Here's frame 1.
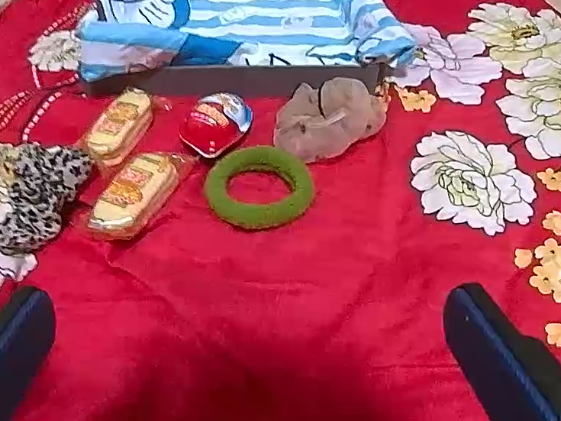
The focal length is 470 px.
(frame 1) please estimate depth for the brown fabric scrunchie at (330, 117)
0.372 m
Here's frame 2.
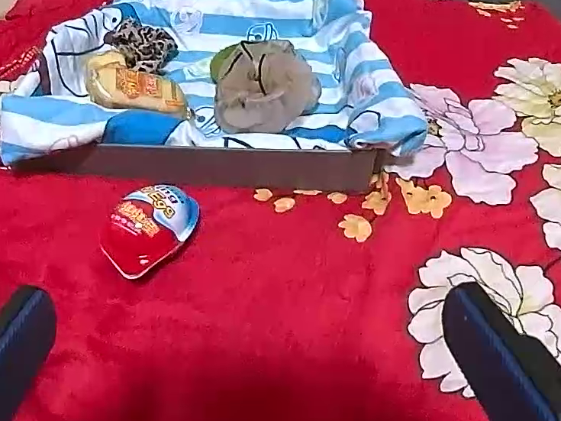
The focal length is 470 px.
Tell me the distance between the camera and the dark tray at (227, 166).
0.336 m
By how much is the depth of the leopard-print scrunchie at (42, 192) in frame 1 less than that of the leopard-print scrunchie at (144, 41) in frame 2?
0.135 m
